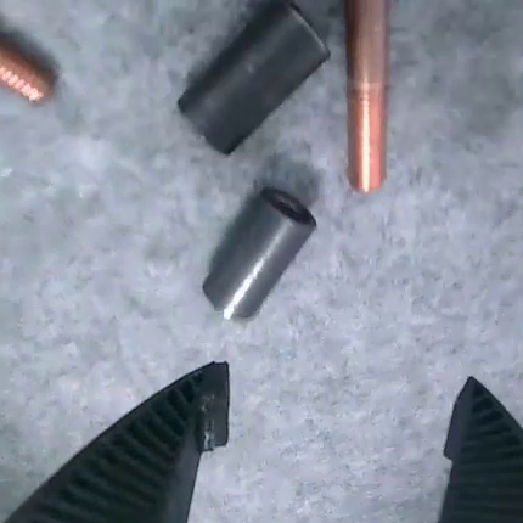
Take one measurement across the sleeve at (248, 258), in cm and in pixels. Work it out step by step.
Real size ≈ 3.8 cm
Endpoints: (214, 307), (293, 196)
Apparent size = √((293 - 214)² + (307 - 196)²) = 136 px
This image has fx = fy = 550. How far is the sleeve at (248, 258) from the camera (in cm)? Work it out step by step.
Depth = focal length · real size / apparent size = 550 · 3.8 / 136 = 15.4 cm
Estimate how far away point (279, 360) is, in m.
0.18
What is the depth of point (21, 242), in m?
0.15
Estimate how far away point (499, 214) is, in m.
0.16
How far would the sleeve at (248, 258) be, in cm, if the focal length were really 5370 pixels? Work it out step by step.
Depth = focal length · real size / apparent size = 5370 · 3.8 / 136 = 150.0 cm
